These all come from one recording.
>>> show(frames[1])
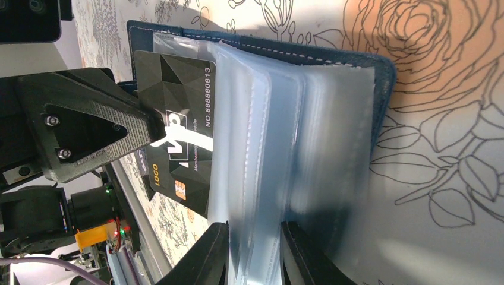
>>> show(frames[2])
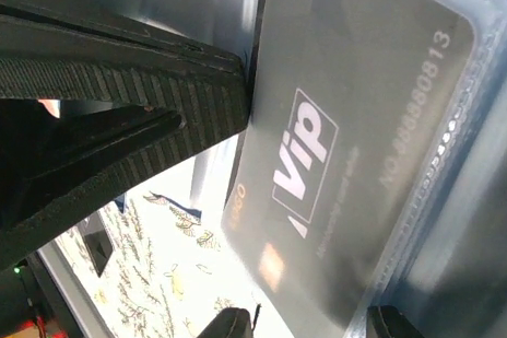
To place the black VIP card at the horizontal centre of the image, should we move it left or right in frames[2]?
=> left
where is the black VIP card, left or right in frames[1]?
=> left
